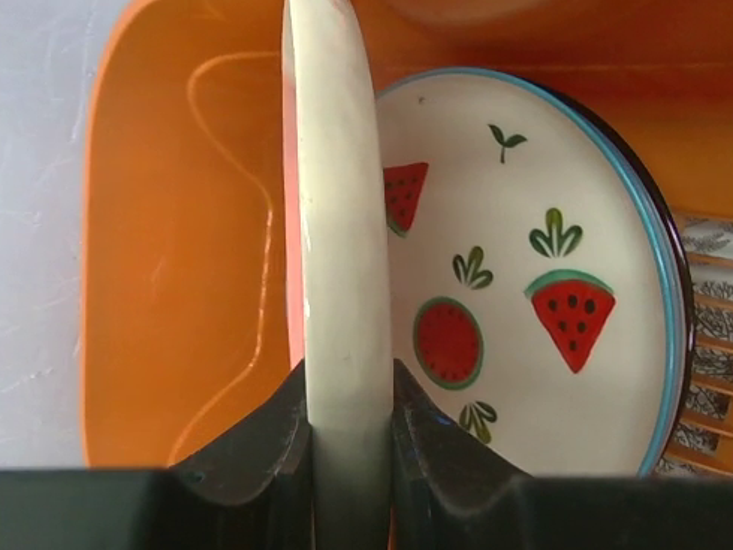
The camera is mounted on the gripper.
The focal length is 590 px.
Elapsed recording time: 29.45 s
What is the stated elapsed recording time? 29.45 s
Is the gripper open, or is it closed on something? Closed on a pale object.
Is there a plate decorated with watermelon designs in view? Yes, a plate with watermelon designs is visible.
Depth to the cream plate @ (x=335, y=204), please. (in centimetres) ~9.8 cm
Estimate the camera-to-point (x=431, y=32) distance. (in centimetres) ~20.7 cm
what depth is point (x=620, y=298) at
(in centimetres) ~16.8 cm
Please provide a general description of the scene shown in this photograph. The view looks down into an orange plastic container with a slotted base, which stands on a pale grey surface. Inside is a white plate with a blue rim, decorated with watermelon and green leaf motifs. A pale, cream-coloured object with a smooth, curved edge is positioned between the dark gripper fingers in the foreground.
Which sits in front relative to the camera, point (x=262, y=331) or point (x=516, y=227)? Point (x=516, y=227)
